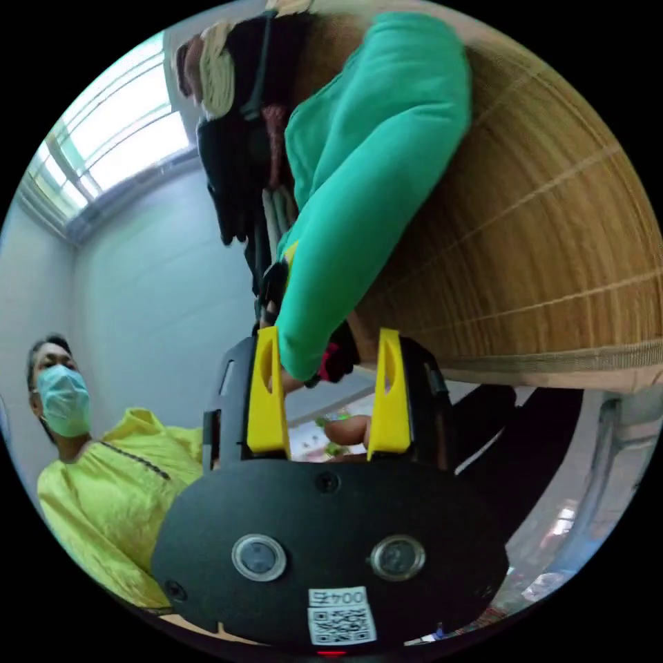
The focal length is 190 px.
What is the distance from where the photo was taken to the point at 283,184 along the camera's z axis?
47.1cm
